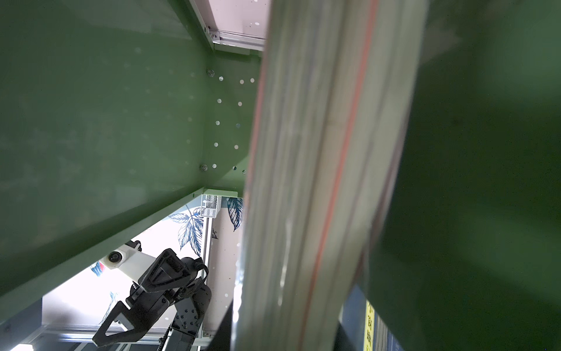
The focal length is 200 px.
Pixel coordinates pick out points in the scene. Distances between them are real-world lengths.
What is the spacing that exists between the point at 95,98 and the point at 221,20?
2.056ft

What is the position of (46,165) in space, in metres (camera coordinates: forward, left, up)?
(0.085, 0.101, 0.003)

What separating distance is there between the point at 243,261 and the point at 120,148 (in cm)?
12.0

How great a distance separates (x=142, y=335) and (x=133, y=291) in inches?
2.72

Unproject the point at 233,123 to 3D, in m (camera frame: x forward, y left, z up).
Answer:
(0.294, 0.069, 0.068)

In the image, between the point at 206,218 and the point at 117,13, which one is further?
the point at 206,218

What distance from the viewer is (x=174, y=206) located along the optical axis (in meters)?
0.208

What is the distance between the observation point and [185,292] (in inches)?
13.57

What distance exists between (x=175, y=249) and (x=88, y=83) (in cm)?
77.1

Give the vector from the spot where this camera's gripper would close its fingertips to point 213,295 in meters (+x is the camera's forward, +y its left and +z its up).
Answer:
(0.674, 0.257, -0.400)

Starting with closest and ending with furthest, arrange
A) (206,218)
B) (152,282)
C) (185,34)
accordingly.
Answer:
(185,34), (152,282), (206,218)

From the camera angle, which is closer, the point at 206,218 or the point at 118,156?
the point at 118,156

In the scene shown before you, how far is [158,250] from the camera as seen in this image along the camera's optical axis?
739 millimetres

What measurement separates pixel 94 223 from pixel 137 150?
0.179 ft

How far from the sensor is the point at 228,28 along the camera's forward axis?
0.625m

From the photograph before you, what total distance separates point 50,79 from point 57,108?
0.011 meters

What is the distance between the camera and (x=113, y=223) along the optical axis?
12.8 cm

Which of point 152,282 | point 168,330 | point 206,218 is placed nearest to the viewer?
point 168,330

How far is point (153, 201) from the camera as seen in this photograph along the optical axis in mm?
175

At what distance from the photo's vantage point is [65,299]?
2.384ft

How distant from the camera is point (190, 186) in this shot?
265mm

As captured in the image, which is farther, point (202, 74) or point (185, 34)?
point (202, 74)

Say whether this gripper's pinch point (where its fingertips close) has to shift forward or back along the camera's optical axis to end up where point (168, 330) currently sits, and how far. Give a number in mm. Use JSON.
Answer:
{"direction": "back", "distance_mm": 31}

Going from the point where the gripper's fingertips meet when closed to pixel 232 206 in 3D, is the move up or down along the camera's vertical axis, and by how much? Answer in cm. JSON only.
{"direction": "down", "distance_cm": 7.1}

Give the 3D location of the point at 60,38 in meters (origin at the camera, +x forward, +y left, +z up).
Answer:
(0.085, 0.094, 0.054)

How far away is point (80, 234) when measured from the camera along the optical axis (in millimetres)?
105

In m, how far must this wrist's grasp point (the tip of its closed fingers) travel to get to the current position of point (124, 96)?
0.144
